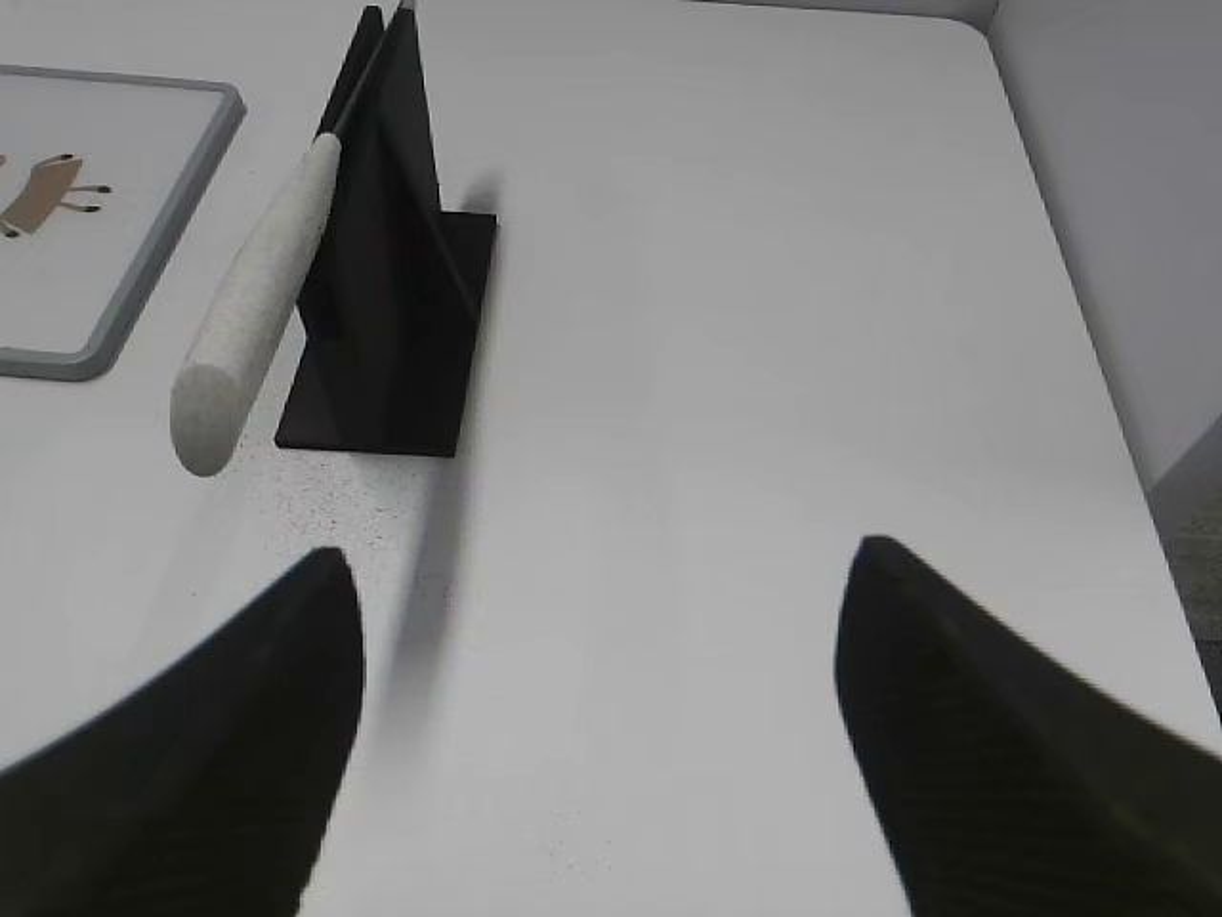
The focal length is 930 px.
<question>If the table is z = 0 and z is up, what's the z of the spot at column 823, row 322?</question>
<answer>0.0 cm</answer>
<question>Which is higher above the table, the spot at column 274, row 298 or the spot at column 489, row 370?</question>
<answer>the spot at column 274, row 298</answer>
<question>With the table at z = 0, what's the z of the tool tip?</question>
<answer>23.5 cm</answer>
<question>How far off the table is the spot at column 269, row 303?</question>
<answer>14.7 cm</answer>
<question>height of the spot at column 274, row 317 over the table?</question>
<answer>14.4 cm</answer>
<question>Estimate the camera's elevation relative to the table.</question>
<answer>34.8 cm</answer>
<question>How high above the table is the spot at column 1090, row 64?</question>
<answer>5.9 cm</answer>
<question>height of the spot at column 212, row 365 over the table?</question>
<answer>15.2 cm</answer>
